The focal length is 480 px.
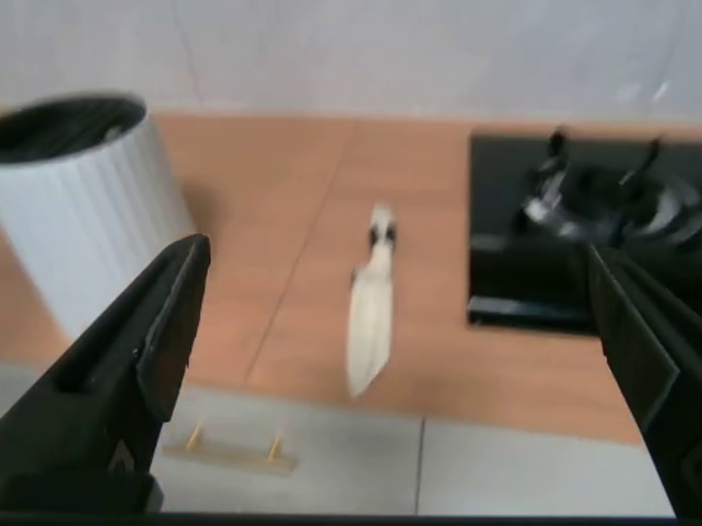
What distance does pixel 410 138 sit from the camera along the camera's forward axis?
0.719m

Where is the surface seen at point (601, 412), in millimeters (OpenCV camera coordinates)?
(194, 116, 364)

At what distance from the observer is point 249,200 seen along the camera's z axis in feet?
2.025

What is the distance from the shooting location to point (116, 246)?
1.335 ft

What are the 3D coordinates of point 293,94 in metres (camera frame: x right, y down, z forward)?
(-0.102, -0.297, 0.839)

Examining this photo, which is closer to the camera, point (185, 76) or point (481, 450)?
point (481, 450)

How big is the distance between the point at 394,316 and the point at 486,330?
85 millimetres

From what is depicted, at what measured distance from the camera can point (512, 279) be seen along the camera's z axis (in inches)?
18.52

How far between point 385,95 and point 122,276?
55.1 cm

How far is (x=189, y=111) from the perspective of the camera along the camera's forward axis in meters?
0.860

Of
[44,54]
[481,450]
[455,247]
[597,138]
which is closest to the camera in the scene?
[481,450]

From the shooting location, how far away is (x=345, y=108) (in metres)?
0.832

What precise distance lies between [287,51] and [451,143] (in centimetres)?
32.6

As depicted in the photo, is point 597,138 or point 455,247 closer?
point 455,247

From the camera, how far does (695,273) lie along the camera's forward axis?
464 mm

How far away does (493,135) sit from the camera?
28.10 inches

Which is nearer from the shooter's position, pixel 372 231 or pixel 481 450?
pixel 481 450

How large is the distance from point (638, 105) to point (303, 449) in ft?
2.333

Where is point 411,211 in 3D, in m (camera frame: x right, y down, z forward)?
(0.072, -0.062, 0.572)

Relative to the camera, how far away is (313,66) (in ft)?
2.625

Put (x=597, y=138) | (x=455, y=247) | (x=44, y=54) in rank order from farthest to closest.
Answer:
(x=44, y=54) > (x=597, y=138) > (x=455, y=247)

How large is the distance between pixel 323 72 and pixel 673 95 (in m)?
0.551

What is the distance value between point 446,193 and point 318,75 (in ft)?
1.186
